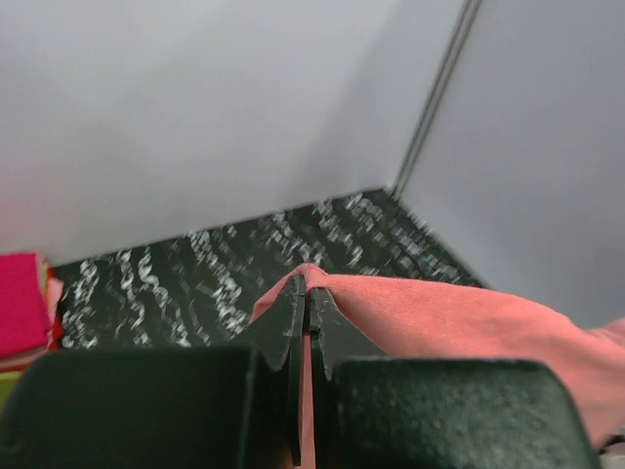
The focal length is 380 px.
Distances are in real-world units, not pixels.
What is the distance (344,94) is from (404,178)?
0.405 meters

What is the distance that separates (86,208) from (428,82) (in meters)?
0.842

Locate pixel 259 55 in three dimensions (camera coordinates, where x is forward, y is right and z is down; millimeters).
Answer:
(690, -100, -333)

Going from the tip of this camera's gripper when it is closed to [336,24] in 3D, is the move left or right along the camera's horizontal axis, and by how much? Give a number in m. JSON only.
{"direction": "right", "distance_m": 0.045}

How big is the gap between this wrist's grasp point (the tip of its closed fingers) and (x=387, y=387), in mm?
117

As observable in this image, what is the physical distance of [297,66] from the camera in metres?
0.748

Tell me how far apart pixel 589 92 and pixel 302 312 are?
2.798 feet

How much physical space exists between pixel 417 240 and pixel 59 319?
82.8 centimetres

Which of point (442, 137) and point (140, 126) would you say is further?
point (442, 137)

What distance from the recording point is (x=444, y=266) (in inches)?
38.13

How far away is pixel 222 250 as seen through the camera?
88.2cm

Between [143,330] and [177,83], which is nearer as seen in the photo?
[177,83]

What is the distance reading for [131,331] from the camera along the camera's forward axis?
70.4 centimetres

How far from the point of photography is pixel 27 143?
0.592 meters

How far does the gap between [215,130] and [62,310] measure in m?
0.449

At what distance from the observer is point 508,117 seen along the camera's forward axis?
85.2cm

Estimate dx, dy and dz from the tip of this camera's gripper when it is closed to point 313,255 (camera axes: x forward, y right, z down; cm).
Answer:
(77.0, 0.2, 2.3)

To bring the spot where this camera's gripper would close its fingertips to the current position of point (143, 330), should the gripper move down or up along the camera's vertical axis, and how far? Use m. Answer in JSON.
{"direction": "down", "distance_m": 0.154}

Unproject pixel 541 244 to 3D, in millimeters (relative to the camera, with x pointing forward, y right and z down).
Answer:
(863, 520, 15)

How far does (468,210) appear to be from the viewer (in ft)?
3.316

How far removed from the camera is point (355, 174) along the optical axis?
108.2 cm

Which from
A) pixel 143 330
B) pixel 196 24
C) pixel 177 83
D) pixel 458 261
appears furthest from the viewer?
pixel 458 261

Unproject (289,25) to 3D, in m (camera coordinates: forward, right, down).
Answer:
(0.683, -0.044, -0.383)

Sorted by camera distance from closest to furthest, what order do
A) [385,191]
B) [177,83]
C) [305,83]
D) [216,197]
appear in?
[177,83]
[305,83]
[216,197]
[385,191]

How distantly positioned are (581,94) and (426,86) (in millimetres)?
359

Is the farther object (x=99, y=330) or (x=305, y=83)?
(x=305, y=83)

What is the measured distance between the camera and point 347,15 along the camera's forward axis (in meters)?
0.726
